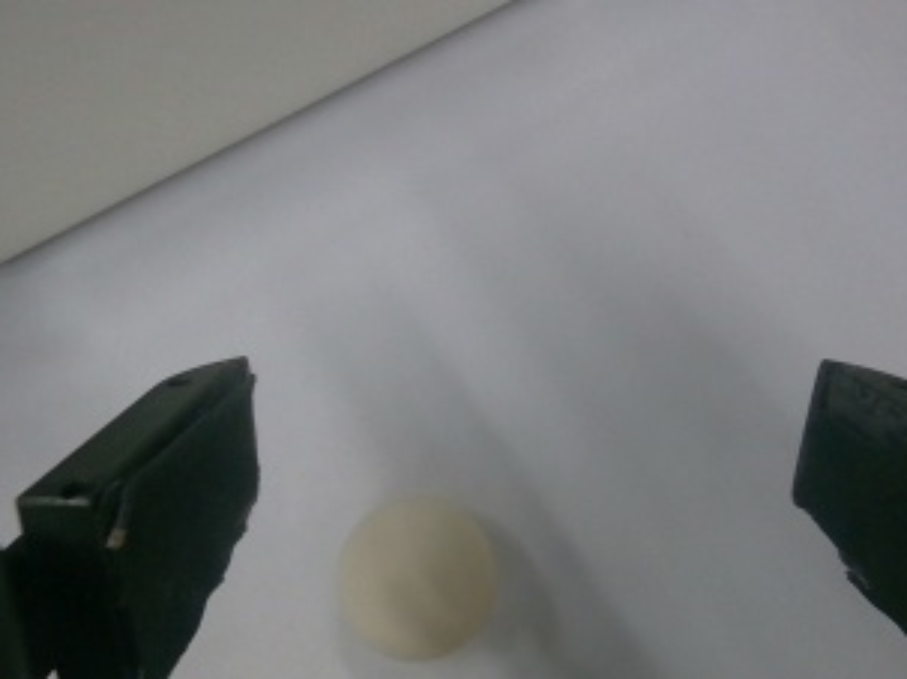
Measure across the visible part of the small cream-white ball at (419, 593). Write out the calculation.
Actual size ~ 3.8 cm
Endpoints: (419, 498), (419, 659)
Size in the image = 659 - 498 = 161 px
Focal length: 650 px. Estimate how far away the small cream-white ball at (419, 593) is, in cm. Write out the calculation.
Distance from the camera = focal length * actual size / size in the image = 650 * 3.8 / 161 = 15.3 cm
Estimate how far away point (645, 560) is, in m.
0.186
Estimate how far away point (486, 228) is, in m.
0.227
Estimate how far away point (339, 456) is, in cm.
19.9
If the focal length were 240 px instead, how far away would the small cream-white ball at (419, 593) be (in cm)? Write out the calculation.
Distance from the camera = focal length * actual size / size in the image = 240 * 3.8 / 161 = 5.7 cm
